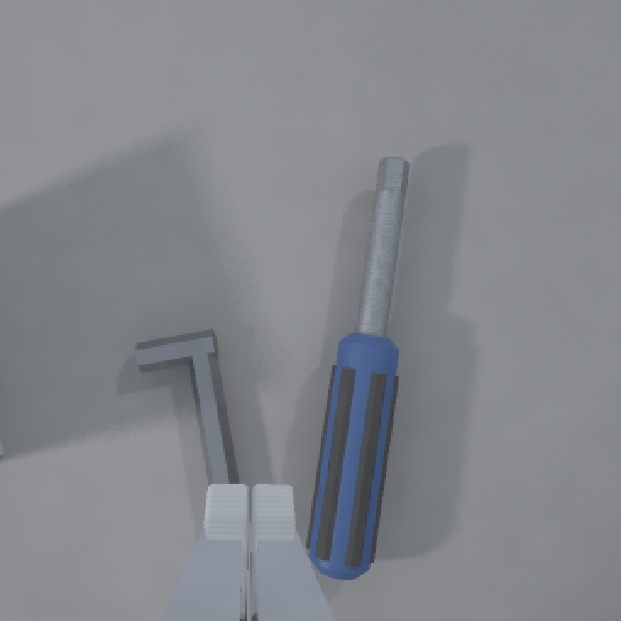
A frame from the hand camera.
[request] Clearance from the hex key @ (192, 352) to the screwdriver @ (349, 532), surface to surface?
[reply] 1.8 cm
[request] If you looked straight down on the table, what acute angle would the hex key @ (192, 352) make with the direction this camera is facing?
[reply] 12°
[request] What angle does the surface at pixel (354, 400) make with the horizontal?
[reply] 7°
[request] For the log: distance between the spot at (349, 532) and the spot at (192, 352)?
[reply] 6.6 cm
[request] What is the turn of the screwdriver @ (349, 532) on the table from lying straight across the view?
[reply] 82°
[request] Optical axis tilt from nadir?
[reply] 3°
